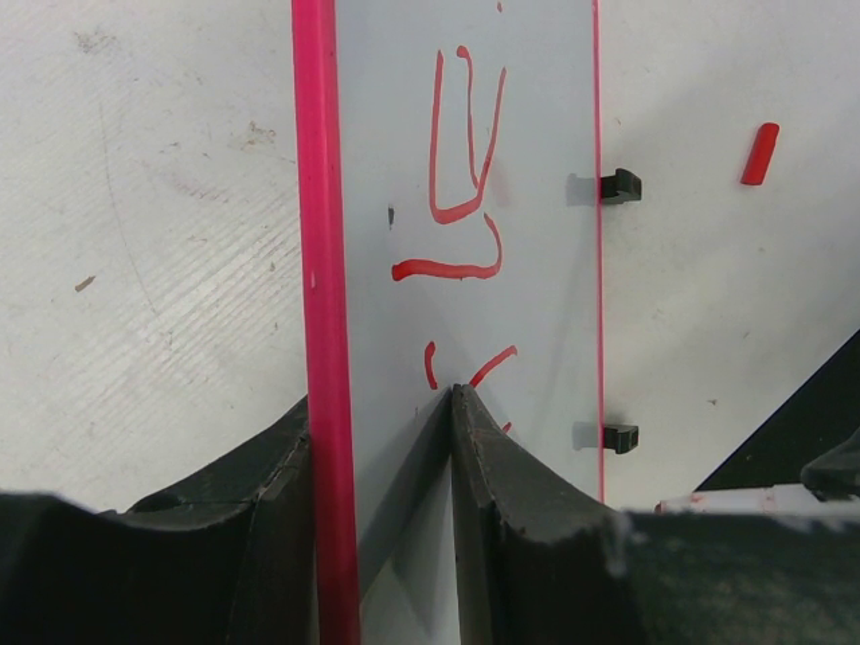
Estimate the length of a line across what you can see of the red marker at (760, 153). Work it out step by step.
Actual size ≈ 4.2 cm
Edge pixels: (750, 185), (771, 122)
Size in pixels = √((771 − 750)² + (185 − 122)²) = 66 px
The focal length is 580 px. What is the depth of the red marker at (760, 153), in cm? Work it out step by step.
Depth = focal length × actual size / size in pixels = 580 × 4.2 / 66 = 36.9 cm
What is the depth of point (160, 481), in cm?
32.6
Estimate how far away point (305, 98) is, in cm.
9.4
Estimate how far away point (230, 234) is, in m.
0.326
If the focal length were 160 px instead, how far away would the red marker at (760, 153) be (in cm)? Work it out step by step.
Depth = focal length × actual size / size in pixels = 160 × 4.2 / 66 = 10.2 cm
